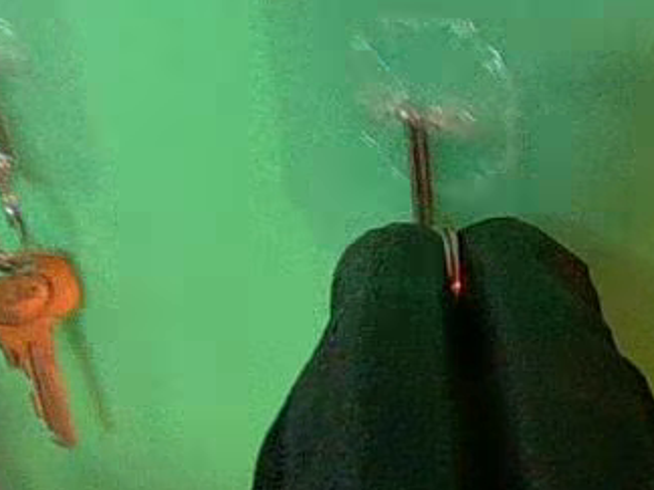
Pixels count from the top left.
* **the orange key seen at (25, 311) ↔ the point at (592, 152) distance (cm):** 13
* **the point at (344, 105) camera depth (cm):** 11
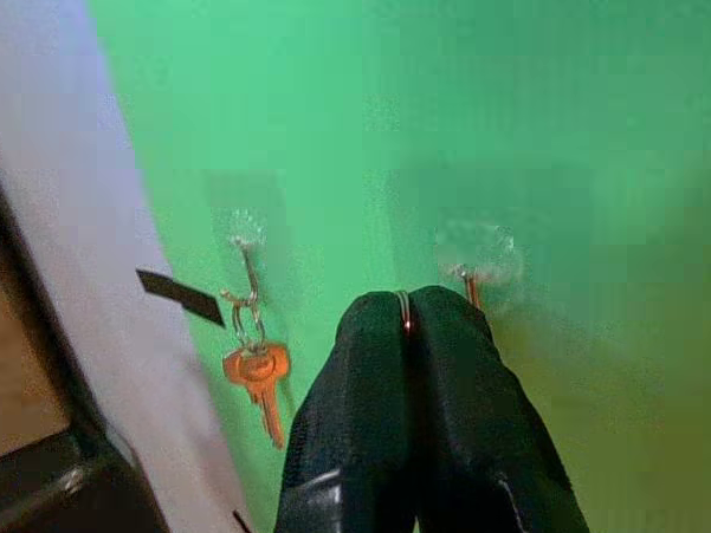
* **the point at (337, 43) ↔ the point at (133, 76) distance (cm):** 15
* **the point at (337, 43) camera depth (cm):** 12
